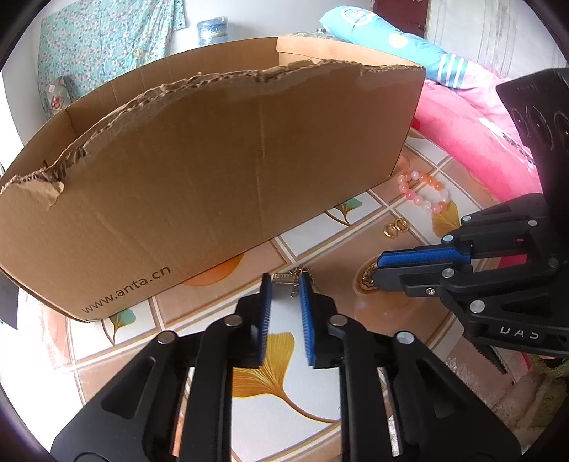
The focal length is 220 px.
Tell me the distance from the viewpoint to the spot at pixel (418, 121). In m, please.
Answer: Maybe 0.259 metres.
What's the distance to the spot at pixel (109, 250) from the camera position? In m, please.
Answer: Maybe 0.077 metres.
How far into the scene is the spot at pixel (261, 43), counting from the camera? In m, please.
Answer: Around 0.214 metres.
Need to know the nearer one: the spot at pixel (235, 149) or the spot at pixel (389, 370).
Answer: Going with the spot at pixel (389, 370).
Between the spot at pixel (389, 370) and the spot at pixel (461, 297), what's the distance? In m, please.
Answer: Just about 0.048 metres.
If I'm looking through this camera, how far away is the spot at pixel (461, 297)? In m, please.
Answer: It's roughly 0.070 metres from the lens.
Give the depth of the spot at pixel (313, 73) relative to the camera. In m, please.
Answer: It's 0.073 metres away.
